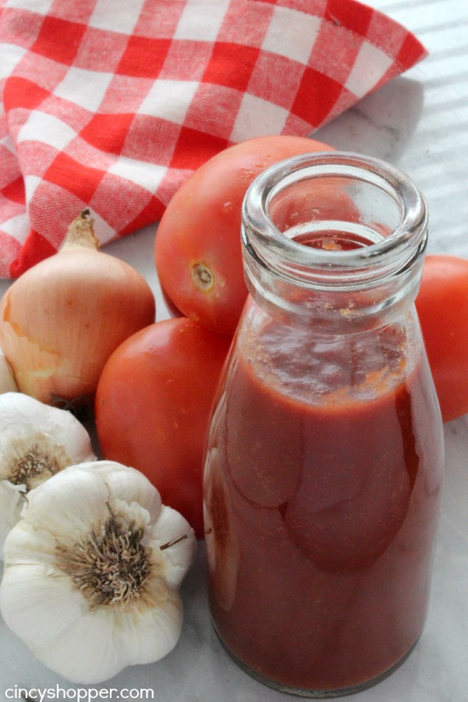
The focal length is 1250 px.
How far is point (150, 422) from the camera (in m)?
0.37
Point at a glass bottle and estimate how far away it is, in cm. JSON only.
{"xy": [325, 433], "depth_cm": 30.1}
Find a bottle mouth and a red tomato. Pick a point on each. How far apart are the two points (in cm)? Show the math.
Bottle mouth: pixel (334, 220), depth ~ 31.8 cm
Red tomato: pixel (163, 408), depth ~ 37.1 cm
Offset in the image plane ~ 6.9 cm
Depth offset = 37.1 - 31.8 = 5.3 cm
Distance = sqrt(offset in the image plane**2 + depth offset**2) = sqrt(6.9**2 + 5.3**2) = 8.7 cm
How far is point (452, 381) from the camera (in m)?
0.39
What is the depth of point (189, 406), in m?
0.37
